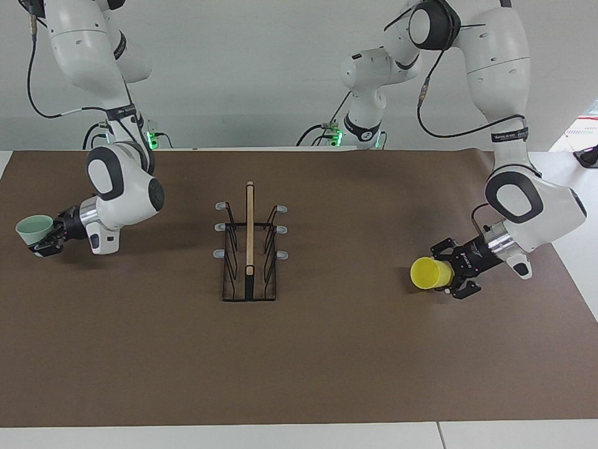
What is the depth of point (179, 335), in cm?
89.1
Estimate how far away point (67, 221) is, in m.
0.845
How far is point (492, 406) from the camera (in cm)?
81.1
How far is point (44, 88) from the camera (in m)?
1.726
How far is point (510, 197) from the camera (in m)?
0.780
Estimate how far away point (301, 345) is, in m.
0.881
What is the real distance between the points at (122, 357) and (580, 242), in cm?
125.7
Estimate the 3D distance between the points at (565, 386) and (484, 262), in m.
0.320
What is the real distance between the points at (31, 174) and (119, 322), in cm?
59.0
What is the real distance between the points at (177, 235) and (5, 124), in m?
1.386
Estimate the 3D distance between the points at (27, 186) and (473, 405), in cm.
128.0
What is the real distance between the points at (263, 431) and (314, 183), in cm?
69.7
